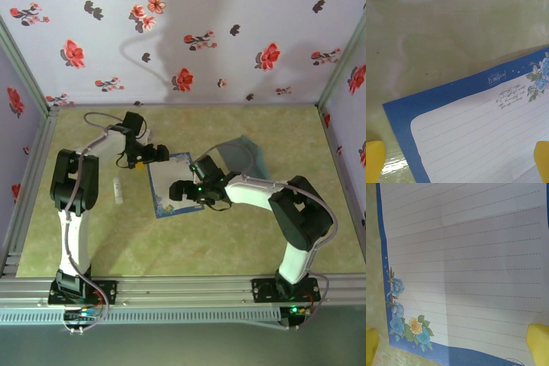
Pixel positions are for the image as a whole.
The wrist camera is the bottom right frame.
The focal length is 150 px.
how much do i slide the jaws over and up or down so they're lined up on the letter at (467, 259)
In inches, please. right: 0.5, up: 1.3
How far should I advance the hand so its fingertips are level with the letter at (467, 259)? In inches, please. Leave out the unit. 1.7
